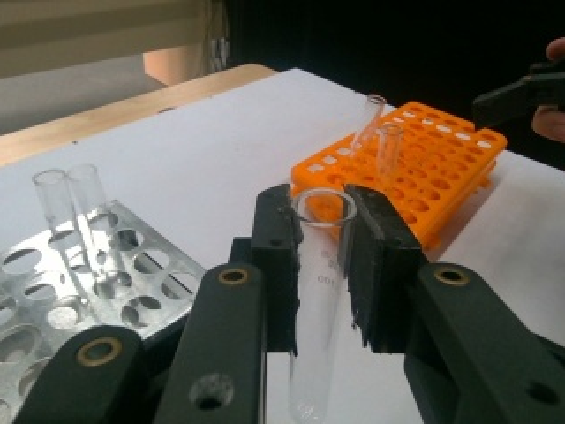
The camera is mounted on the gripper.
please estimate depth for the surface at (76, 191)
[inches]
approx. 8.1 in
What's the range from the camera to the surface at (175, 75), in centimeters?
approx. 204.5 cm
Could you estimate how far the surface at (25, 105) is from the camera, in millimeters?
approx. 1865 mm
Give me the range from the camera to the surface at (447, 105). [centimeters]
approx. 110.2 cm
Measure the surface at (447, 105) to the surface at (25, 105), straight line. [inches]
approx. 75.4 in
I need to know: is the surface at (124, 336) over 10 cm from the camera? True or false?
false
